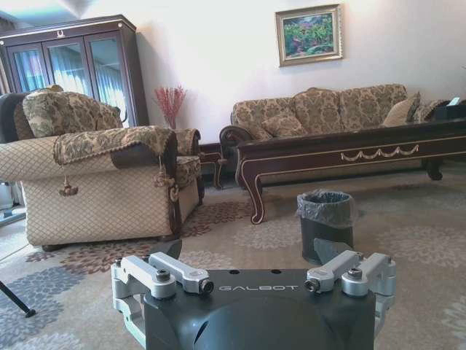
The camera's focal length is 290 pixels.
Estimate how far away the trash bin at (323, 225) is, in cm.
115.5
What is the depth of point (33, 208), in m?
1.650
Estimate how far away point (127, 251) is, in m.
1.587
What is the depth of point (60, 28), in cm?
326.6
